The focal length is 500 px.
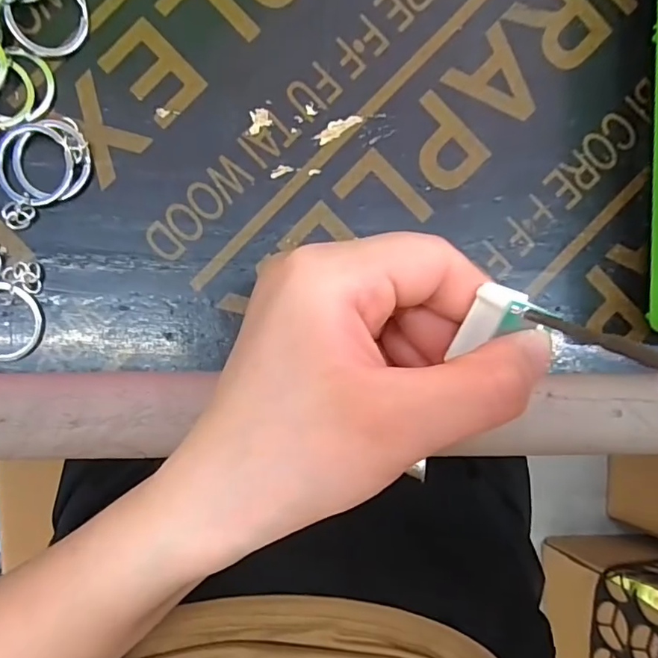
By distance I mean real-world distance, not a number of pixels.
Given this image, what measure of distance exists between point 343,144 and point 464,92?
52 mm

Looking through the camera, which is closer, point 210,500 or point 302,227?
point 210,500

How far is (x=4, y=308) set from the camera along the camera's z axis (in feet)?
0.585

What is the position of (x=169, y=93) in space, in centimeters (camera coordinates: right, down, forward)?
(-6.5, -9.1, 20.1)

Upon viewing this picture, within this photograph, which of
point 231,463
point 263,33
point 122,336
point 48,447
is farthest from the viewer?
point 263,33

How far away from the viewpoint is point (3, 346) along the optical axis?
0.178 metres

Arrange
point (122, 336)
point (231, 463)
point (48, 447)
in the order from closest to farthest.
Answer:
point (231, 463)
point (48, 447)
point (122, 336)

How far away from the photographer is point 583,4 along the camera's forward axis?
0.235m

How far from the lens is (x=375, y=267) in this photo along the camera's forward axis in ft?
0.459

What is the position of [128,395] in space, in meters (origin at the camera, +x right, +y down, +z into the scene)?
(-0.076, 0.026, 0.178)

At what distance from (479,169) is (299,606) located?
211mm

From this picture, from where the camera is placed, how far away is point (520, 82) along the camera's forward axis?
0.228 metres

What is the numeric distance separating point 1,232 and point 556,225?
0.222 meters

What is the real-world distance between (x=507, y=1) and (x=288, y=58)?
9.1cm

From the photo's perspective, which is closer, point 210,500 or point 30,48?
point 210,500

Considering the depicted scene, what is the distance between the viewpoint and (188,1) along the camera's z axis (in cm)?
20.6

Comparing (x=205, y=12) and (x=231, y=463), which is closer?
(x=231, y=463)

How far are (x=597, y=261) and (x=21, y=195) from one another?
0.761 ft

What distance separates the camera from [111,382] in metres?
0.182

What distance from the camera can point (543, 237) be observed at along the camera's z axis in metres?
0.227

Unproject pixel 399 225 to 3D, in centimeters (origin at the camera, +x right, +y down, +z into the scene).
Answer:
(2.6, -4.0, 21.6)

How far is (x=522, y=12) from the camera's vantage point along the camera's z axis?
231 millimetres

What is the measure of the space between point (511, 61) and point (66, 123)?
17.8cm
